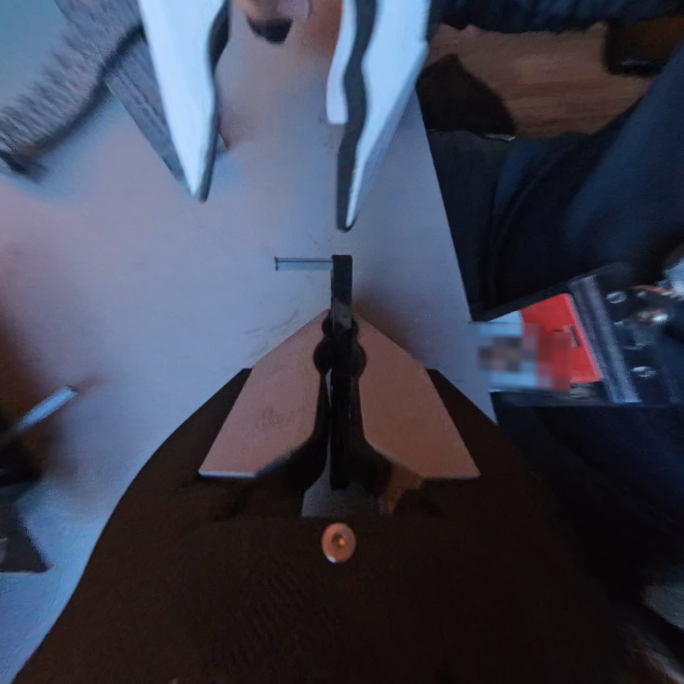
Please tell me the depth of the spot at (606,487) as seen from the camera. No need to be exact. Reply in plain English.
It's roughly 21 centimeters from the lens.
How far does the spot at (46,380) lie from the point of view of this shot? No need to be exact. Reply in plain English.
Looks like 15 centimeters.
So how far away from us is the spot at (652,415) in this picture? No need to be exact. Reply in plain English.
Approximately 16 centimeters.
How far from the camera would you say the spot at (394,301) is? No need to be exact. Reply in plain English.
It's 16 centimeters away.
